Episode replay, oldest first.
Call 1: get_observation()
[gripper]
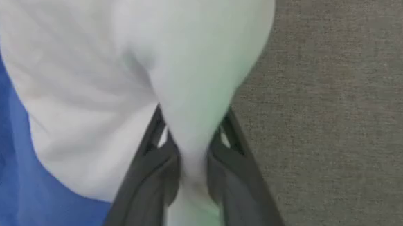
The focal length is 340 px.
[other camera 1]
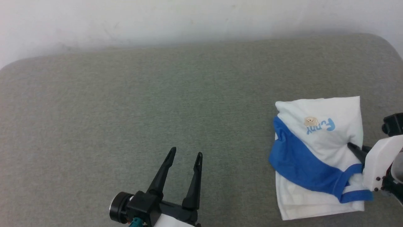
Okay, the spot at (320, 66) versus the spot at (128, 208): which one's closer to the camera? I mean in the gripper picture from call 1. the spot at (128, 208)
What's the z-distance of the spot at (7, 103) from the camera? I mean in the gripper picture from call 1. 5.8 in
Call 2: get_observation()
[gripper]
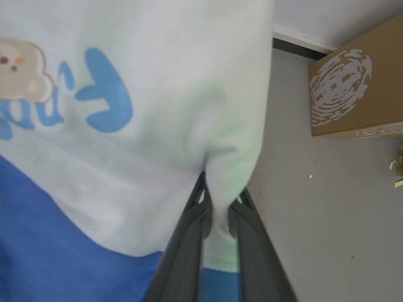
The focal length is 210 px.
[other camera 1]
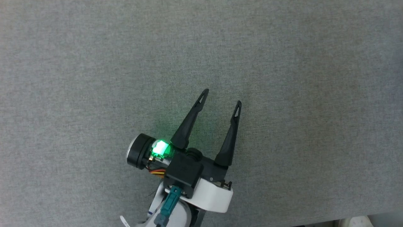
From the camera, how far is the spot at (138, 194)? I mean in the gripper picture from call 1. 2.8 in
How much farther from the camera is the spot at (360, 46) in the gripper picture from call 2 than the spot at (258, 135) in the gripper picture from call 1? 12.8 in
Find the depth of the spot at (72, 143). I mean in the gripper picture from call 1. 4.3 in
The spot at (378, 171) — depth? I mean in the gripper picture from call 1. 6.9 in
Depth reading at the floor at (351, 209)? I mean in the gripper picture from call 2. 26.4 in
